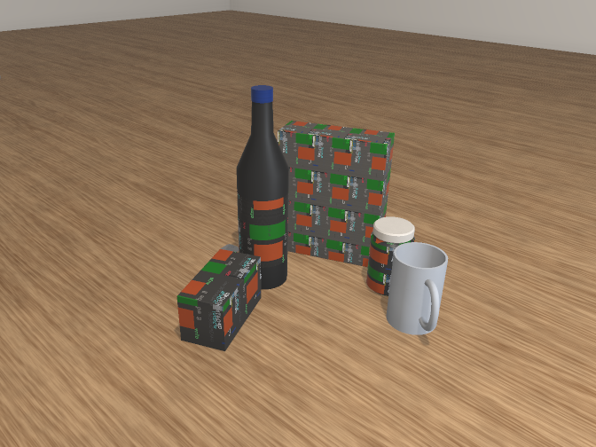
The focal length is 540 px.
Out of the spot at pixel [331, 207] and the bottle at [263, 193], which one is the farther away?
spot at pixel [331, 207]

Can you estimate how far the bottle at [263, 193] is from the spot at pixel [90, 205] (centimeters)? Leave out the unit.
49.4

What's the distance to the box at [219, 299] from the camera position (centimeters)? Leave out the unit.
68.1

Report the point-to-point distance between the spot at pixel [146, 67] and the jar at [383, 250]. Measure in centimeters. Leave out the unit.
183.6

I'd like the distance from the camera to the spot at pixel [402, 70]. Measure in centimeters. Leave out the unit.
232.4

How far is the jar at [383, 250] from where the picture was taken (centimeters)? Leave out the unit.
78.7

What is the direct line distance between the box at [219, 299] and the spot at pixel [331, 207] (centimeters)? Leave out the unit.
27.3

